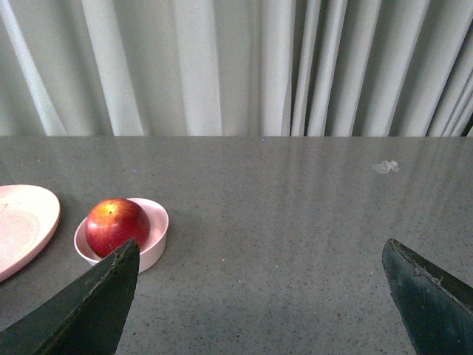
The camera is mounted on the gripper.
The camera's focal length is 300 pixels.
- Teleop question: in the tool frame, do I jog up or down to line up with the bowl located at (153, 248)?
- For pointing at the bowl located at (153, 248), the required vertical shift in the gripper's frame is down.
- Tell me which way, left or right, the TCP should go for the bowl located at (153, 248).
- Hmm, left.
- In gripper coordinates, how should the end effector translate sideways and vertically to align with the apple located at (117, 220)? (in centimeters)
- The gripper should go 15.3 cm left and 14.8 cm down.
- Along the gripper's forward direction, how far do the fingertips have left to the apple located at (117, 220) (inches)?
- 8.1 in.
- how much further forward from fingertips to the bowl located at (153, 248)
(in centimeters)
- Around 19.9 cm forward.
